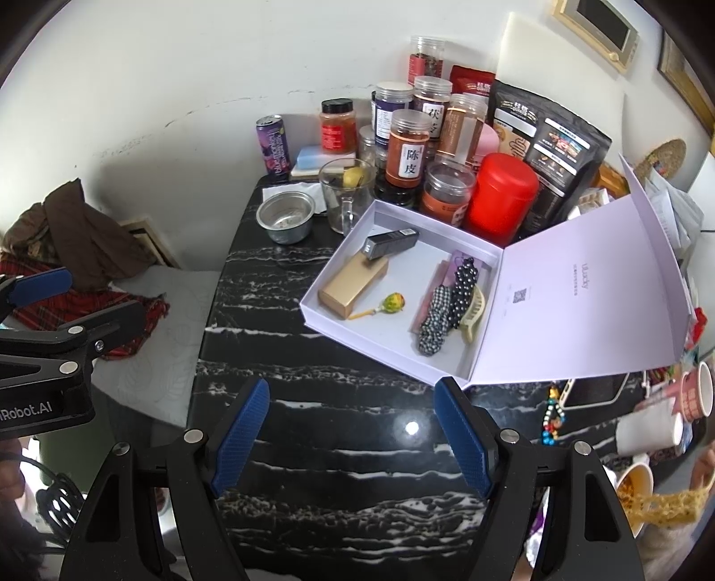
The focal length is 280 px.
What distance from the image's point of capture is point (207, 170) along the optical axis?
55.9 centimetres

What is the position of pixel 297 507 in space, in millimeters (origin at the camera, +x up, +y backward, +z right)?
(-241, -260, -65)

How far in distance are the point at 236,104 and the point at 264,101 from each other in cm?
6.3

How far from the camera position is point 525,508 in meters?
0.043

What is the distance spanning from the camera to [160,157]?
499mm

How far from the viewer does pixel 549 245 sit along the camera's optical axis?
0.915 feet

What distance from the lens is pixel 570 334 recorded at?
7.54 inches

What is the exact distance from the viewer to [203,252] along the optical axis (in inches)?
32.55

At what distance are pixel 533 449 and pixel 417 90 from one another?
44.8cm

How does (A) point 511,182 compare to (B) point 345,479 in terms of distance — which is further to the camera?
(A) point 511,182

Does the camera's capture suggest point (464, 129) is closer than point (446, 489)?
No

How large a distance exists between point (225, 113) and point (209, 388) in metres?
0.535

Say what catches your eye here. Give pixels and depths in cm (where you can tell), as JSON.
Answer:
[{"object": "black tube", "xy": [390, 243], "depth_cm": 37.2}, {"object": "red canister", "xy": [500, 196], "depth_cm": 34.7}, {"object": "glass mug", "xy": [346, 192]}, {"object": "gold box", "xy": [353, 285], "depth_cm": 36.2}, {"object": "steel bowl", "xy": [285, 216], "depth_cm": 47.5}, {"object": "cream hair clip", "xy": [474, 315], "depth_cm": 34.8}]

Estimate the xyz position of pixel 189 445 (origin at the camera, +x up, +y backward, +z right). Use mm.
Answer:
(-44, -67, -51)

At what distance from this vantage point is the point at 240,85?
1.256 ft

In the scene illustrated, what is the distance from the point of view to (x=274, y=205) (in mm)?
450

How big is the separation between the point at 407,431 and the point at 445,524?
138mm
